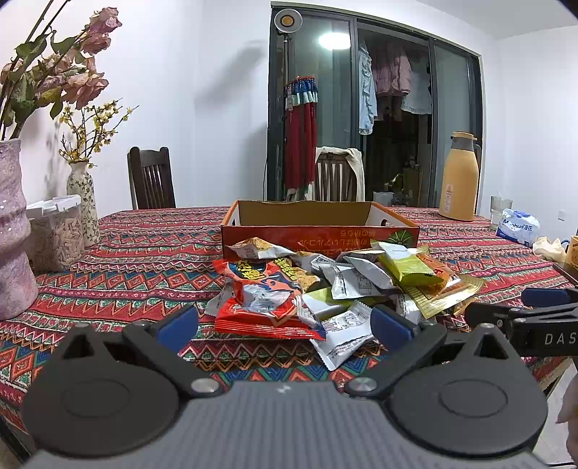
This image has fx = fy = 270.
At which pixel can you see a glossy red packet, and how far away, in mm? 267,299, 238 mm
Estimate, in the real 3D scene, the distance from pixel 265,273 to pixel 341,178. 1689 mm
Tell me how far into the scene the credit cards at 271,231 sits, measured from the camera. no credit cards in this image
